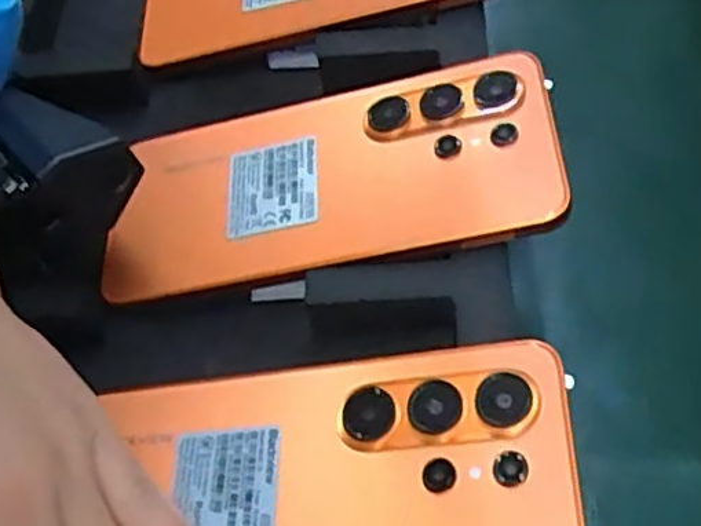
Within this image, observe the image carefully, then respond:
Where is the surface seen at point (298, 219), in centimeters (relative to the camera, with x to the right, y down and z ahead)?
(-1.9, -1.6, 29.9)

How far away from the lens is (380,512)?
23.4 centimetres

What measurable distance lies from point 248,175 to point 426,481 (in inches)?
5.52

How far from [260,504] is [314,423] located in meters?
0.028

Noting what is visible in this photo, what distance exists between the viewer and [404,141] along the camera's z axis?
0.302 metres

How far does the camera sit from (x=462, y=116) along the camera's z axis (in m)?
0.297

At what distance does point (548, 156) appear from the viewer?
0.916 ft

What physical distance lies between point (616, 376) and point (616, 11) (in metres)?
0.223

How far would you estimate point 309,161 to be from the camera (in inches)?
12.20

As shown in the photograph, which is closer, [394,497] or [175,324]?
[394,497]

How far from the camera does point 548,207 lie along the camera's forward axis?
269 millimetres

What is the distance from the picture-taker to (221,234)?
1.004 feet

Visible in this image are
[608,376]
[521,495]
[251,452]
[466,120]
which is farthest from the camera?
[608,376]

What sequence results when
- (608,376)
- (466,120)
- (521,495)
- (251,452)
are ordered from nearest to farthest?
(521,495) → (251,452) → (466,120) → (608,376)

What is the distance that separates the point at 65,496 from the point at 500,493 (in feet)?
0.384

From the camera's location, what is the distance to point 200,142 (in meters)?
0.331

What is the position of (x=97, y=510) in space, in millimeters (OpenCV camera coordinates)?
(-69, 67, 229)

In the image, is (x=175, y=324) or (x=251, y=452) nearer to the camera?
(x=251, y=452)

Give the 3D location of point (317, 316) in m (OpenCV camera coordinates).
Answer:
(-0.012, 0.019, 0.296)

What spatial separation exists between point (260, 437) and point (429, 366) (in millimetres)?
56

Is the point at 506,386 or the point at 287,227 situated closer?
the point at 506,386

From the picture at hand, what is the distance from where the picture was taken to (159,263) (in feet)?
1.002

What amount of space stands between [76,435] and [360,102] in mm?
156
